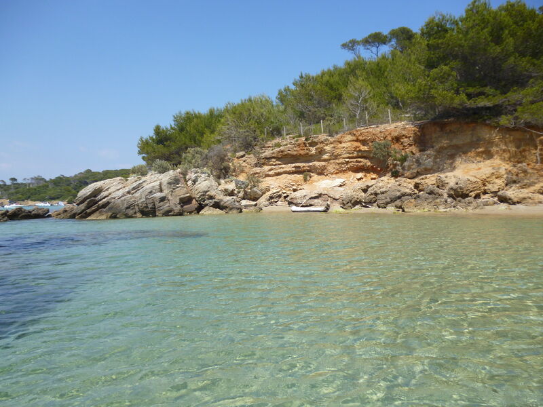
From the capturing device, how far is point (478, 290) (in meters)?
5.94

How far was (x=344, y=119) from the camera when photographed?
3859 centimetres

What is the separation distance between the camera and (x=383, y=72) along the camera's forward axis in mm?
44094

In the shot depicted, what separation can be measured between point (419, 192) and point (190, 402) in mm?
25673

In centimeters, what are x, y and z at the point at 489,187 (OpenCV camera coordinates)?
(1483, -108, 2325)

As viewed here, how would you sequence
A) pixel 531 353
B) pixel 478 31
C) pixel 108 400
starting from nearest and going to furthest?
1. pixel 108 400
2. pixel 531 353
3. pixel 478 31

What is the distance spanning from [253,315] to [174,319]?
119 centimetres

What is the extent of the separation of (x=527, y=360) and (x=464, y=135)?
27.3 m

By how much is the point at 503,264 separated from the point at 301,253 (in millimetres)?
4958

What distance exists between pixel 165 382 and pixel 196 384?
0.33 meters

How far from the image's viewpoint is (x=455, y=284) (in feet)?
20.8

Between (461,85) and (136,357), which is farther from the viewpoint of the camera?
(461,85)

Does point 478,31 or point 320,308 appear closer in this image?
point 320,308

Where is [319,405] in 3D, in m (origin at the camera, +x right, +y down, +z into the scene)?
(0.42, 1.77, 2.99)

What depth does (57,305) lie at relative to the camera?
6094mm

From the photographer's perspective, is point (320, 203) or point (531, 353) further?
point (320, 203)

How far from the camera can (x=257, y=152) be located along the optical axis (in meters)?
40.5

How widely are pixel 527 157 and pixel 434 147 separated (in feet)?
21.6

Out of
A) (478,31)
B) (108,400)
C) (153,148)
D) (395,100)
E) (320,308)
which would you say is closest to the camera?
(108,400)

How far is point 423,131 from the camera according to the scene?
1197 inches

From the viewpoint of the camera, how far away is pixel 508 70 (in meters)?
25.1

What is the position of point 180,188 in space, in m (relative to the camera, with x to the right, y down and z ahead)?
(-8.43, -1.35, 31.58)

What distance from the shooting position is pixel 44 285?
7.53m
